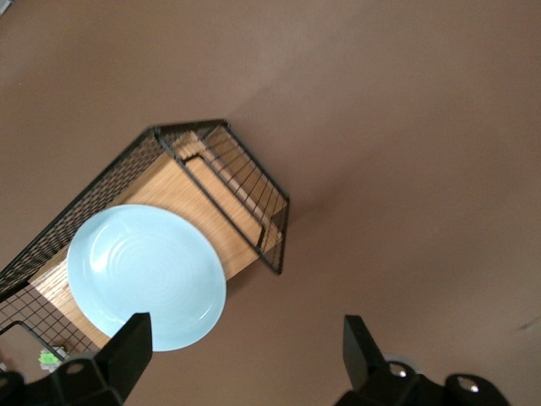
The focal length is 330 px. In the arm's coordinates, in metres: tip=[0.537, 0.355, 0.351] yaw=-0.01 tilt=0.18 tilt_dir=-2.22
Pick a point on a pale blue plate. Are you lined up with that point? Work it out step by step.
Pale blue plate: pixel (138, 258)
Where the gripper would land: (287, 184)
Error right in the picture: about -0.153 m
Error up in the picture: about -0.046 m
Picture right, in the arm's axes = (cos(yaw), sin(yaw)) = (cos(-0.01), sin(-0.01)) = (1.000, -0.010)
Picture up, in the arm's axes = (-sin(yaw), cos(yaw)) = (0.010, 1.000)
Move = error right * picture right + error up * picture up = -0.153 * (1.000, -0.010) + (-0.046) * (0.010, 1.000) = (-0.153, -0.044) m
New position = tip + move = (0.537, 0.355) + (-0.153, -0.044) = (0.384, 0.311) m
Length of the move = sqrt((-0.153)^2 + (-0.044)^2) = 0.159 m
Lined up (within 0.02 m)? 0.159 >= 0.02, so no
